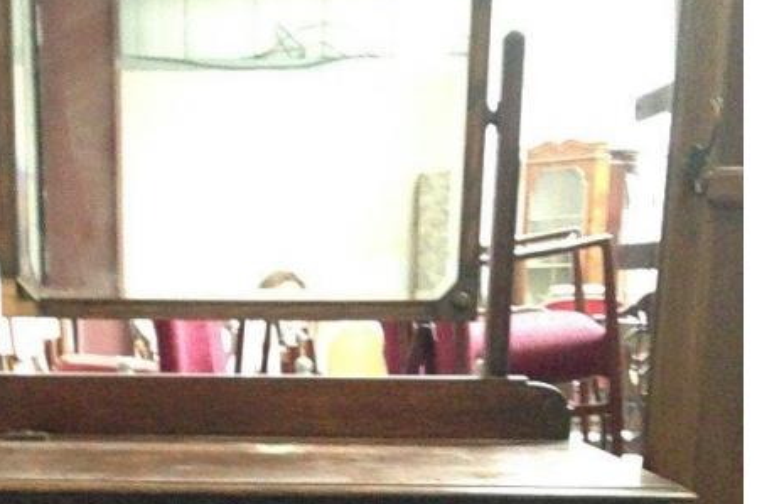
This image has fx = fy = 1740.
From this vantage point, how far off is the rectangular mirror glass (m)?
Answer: 2.3
